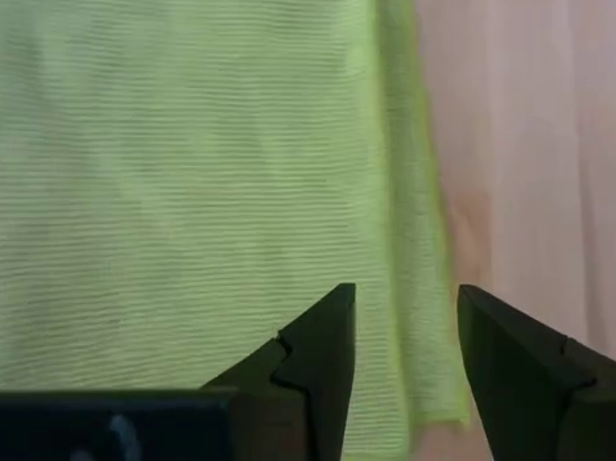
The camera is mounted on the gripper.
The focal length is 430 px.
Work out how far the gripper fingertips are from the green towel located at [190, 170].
8.6 cm
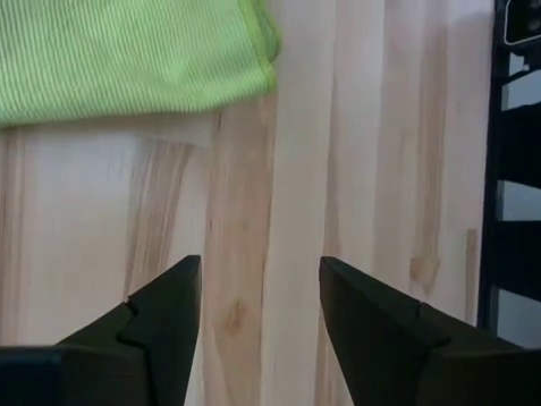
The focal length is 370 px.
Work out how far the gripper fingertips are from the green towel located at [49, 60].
13.5 cm
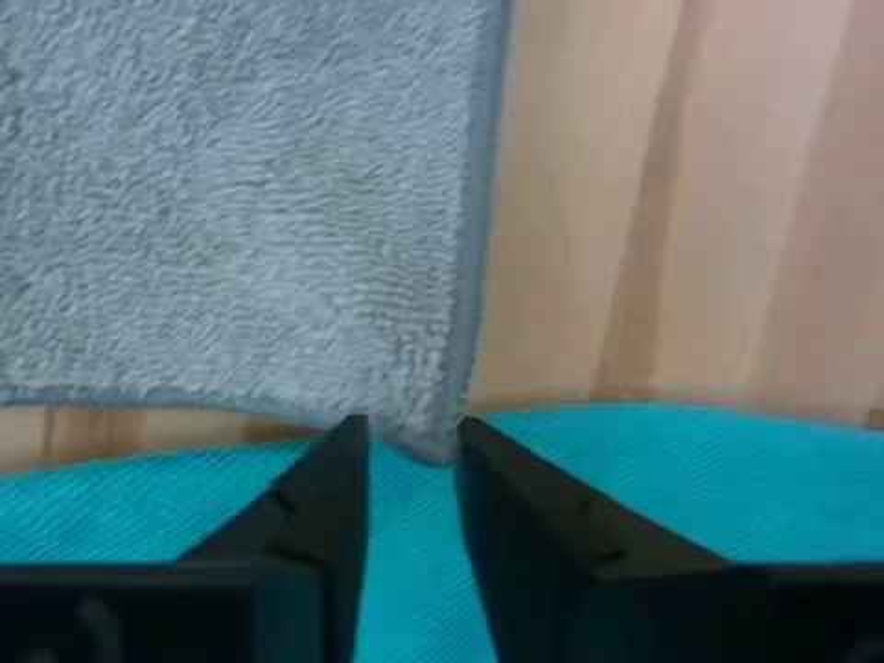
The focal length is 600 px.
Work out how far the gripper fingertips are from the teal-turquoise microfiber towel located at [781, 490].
12.2 cm
